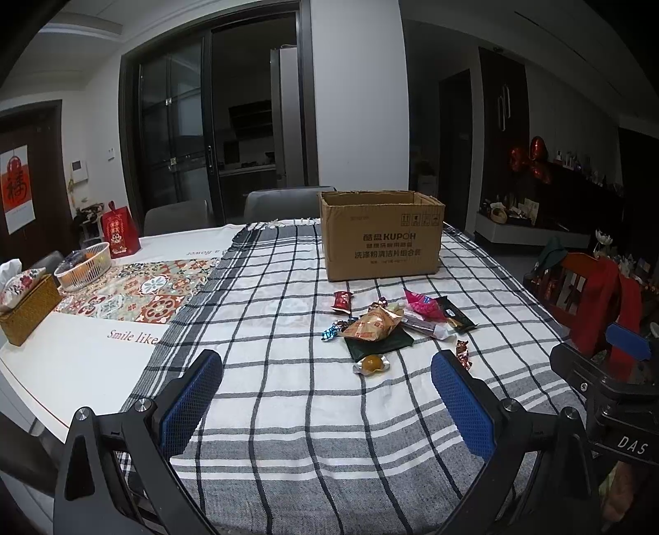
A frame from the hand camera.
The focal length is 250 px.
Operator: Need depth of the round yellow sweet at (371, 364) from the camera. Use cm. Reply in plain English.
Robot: From the viewpoint of this photo, the round yellow sweet at (371, 364) is 30.1 centimeters away.
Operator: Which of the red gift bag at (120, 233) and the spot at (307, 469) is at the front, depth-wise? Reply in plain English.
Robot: Between the red gift bag at (120, 233) and the spot at (307, 469), the one more in the foreground is the spot at (307, 469).
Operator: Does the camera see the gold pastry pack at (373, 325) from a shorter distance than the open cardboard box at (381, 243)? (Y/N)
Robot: Y.
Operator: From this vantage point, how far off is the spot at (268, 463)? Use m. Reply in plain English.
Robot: From the lens, the spot at (268, 463) is about 0.200 meters away.
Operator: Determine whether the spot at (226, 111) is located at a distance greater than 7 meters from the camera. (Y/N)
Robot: N.
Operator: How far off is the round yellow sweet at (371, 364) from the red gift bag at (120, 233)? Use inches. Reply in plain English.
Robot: In the real scene, the red gift bag at (120, 233) and the round yellow sweet at (371, 364) are separated by 38.1 inches, point to point.
